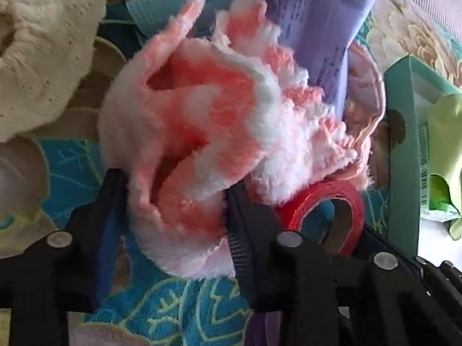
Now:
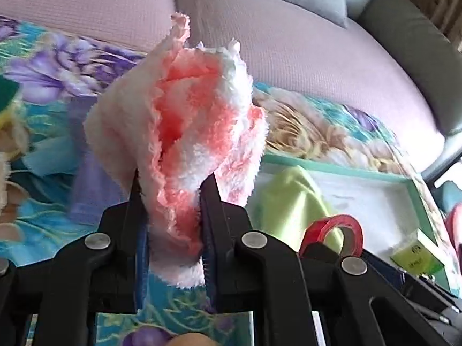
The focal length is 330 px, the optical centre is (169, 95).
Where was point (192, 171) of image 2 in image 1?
moved
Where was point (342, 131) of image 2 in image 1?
out of view
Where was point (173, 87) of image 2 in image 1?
moved
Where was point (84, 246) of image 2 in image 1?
on the gripper
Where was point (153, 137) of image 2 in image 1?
moved
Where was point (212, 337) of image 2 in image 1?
hidden
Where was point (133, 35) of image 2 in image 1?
out of view
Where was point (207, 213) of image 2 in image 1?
on the gripper
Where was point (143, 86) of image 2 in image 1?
moved
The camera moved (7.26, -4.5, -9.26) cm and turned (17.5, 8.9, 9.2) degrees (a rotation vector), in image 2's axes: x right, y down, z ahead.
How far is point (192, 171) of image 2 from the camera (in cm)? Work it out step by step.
Match in image 1: it moved, so can't triangulate
Depth ≈ 9.3 cm
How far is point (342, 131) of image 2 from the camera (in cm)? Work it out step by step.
Match in image 1: out of view, so can't triangulate
Depth ≈ 45.4 cm
